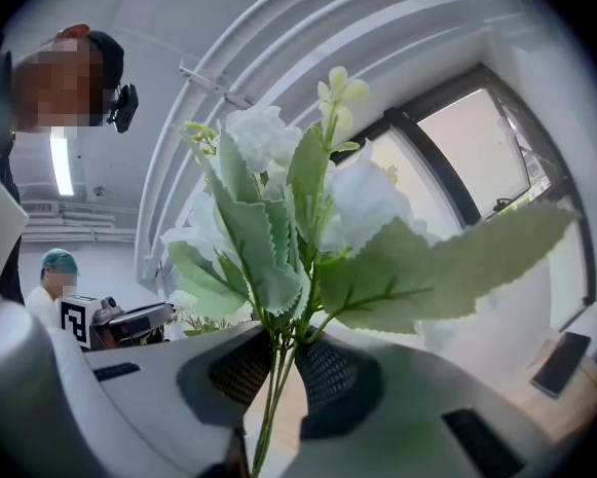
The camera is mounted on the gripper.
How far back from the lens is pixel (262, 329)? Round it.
8 cm.
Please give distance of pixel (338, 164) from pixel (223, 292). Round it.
102 cm.
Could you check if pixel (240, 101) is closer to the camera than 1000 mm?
Yes.
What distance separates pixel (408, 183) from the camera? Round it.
73 cm.
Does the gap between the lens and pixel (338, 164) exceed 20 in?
Yes.
